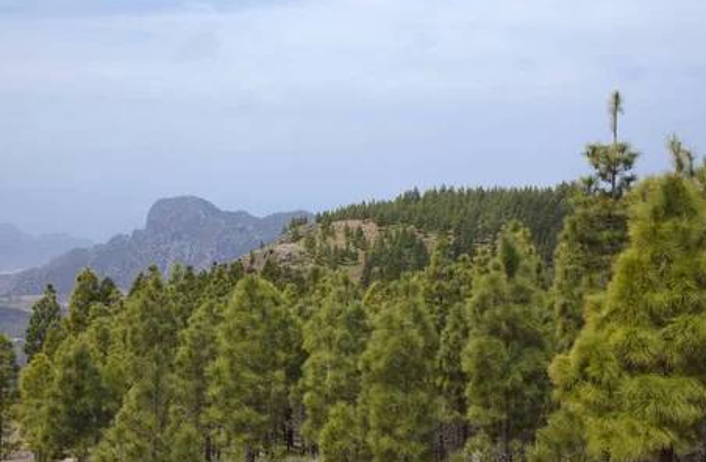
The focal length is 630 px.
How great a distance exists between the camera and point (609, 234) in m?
23.6

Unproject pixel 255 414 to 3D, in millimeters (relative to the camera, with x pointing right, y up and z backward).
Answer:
(-4299, -8062, -27858)

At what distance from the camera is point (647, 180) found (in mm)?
19381

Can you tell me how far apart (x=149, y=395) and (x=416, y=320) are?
1176cm

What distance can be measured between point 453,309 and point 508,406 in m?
12.9

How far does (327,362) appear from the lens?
31075 mm

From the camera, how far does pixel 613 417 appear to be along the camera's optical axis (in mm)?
14114

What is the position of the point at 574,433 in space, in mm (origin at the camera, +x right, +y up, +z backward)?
(6151, -5631, -17810)

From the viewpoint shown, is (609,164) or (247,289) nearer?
(609,164)

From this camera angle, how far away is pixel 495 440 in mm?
28371

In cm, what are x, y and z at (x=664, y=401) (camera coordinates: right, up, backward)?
(648, -356, -1332)

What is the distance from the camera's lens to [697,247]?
1406cm

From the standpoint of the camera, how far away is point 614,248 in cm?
2419

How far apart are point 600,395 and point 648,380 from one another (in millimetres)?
1079

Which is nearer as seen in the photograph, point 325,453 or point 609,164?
point 609,164

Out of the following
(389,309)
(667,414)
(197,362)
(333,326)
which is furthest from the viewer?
(197,362)

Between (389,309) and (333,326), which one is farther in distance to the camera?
(333,326)

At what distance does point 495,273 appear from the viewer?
884 inches

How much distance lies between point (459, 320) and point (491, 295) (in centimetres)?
1318

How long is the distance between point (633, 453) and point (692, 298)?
3448mm

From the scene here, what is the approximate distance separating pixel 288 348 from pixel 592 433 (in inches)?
1030

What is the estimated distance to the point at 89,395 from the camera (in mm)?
32954

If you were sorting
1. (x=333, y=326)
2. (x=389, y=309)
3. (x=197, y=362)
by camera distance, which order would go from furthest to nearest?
(x=197, y=362), (x=333, y=326), (x=389, y=309)
